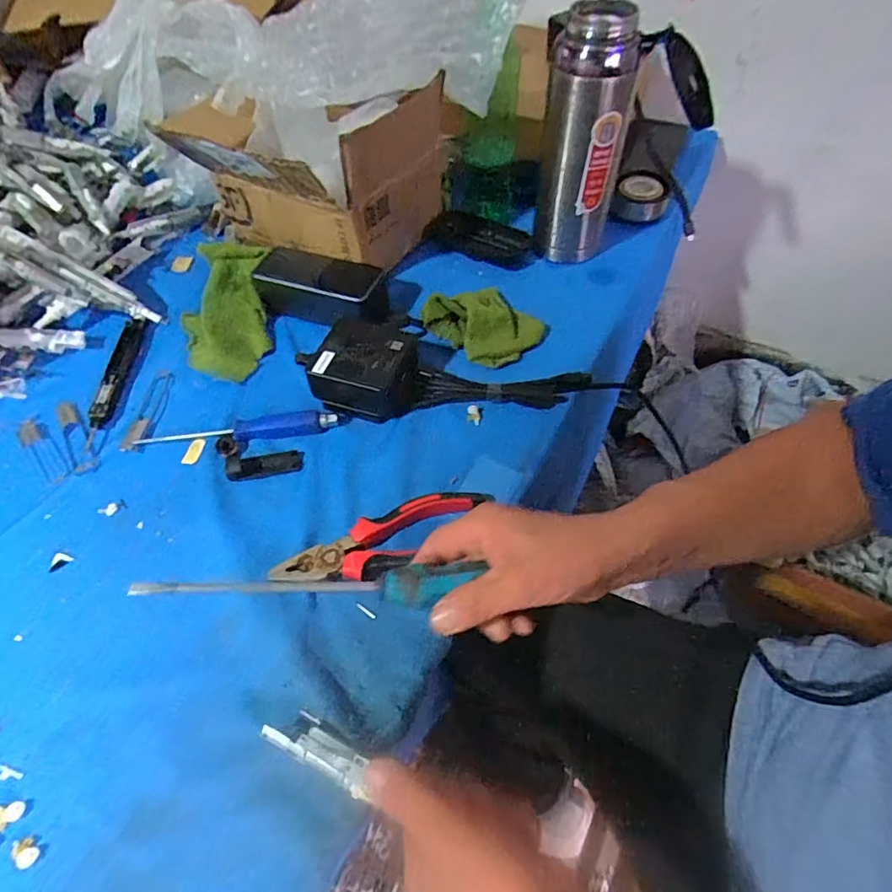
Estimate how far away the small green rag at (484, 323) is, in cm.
52.8
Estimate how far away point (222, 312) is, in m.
0.54
